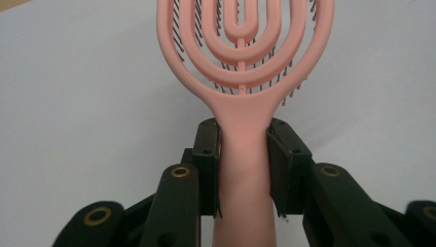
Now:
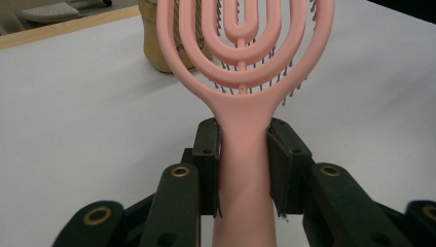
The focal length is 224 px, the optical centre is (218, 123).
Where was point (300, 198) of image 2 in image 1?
on the gripper
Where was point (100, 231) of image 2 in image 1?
on the gripper
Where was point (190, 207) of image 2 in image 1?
on the gripper
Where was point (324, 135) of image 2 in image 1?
out of view
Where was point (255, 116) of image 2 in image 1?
moved
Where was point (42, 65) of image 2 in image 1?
out of view
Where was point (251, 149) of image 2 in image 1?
moved
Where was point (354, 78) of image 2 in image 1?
out of view
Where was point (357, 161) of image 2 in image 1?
out of view
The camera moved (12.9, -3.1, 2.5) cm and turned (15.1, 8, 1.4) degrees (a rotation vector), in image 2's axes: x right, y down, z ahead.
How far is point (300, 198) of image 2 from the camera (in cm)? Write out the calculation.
In image 1: it moves with the camera, so can't triangulate
Estimated depth ≈ 7.0 cm
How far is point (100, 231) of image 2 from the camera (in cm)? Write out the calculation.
In image 1: it moves with the camera, so can't triangulate
Estimated depth ≈ 5.2 cm
